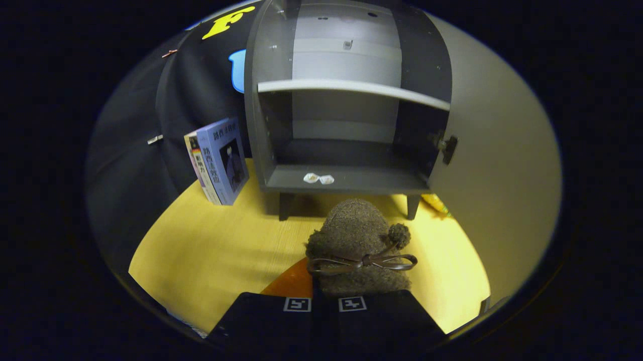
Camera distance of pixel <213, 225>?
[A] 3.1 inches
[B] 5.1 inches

[B] 5.1 inches

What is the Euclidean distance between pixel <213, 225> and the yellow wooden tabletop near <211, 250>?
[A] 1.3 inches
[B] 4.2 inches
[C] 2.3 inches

[A] 1.3 inches

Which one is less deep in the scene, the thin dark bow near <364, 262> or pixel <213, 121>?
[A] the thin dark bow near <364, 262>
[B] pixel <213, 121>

[A] the thin dark bow near <364, 262>

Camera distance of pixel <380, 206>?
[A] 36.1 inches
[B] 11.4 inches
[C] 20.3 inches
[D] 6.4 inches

[D] 6.4 inches

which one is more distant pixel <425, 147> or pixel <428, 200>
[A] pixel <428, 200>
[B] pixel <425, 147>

[A] pixel <428, 200>

